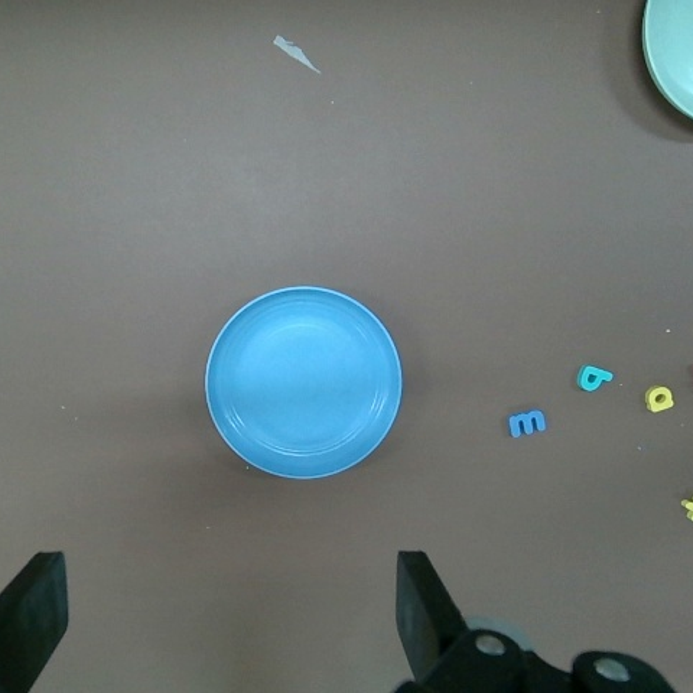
How far must the arm move sideways so the gripper is aligned with the blue plate at pixel 303,371?

Right: 0.046 m

For the gripper to line up with the blue plate at pixel 303,371, what vertical move in the end effector's frame is needed?

Up: 0.006 m

